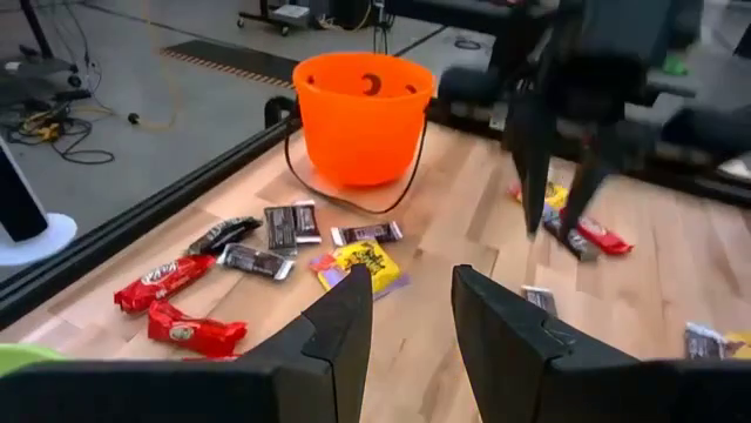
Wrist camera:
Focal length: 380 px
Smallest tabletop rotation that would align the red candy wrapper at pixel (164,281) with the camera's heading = 34°
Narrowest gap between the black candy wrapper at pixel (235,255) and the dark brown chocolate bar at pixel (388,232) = 5.7 centimetres
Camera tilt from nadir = 51°
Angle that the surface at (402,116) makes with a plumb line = 8°
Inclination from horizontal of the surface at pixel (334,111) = 81°
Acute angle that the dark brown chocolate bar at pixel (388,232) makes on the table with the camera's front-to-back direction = 74°
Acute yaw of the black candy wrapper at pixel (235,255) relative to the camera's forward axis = 78°
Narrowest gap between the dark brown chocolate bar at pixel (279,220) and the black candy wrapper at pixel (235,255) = 1.2 centimetres
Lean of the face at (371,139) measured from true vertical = 8°
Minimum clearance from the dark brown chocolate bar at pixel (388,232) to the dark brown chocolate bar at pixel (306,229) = 1.3 centimetres
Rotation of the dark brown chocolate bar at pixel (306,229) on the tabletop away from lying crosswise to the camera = 75°
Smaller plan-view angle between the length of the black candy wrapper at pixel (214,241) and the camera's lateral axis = 50°
